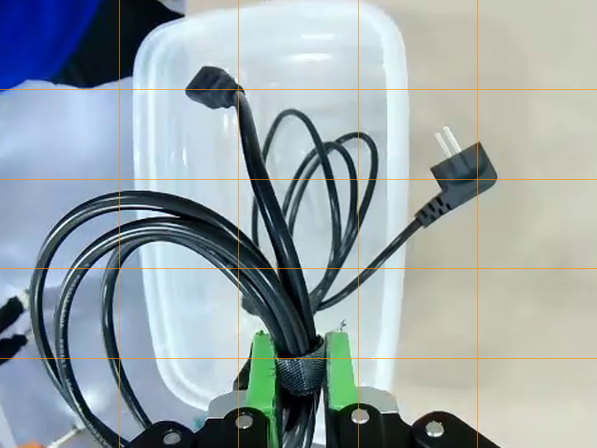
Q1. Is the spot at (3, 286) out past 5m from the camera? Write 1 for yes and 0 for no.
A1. 0

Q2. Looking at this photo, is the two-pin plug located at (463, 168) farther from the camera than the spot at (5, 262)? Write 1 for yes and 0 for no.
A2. 0

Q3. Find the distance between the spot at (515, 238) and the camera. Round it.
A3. 0.36m

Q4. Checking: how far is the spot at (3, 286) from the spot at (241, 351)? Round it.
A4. 2.45m

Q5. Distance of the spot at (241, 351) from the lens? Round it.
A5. 0.46m

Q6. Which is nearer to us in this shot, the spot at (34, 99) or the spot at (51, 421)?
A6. the spot at (34, 99)

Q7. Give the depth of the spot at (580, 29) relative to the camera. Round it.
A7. 0.30m

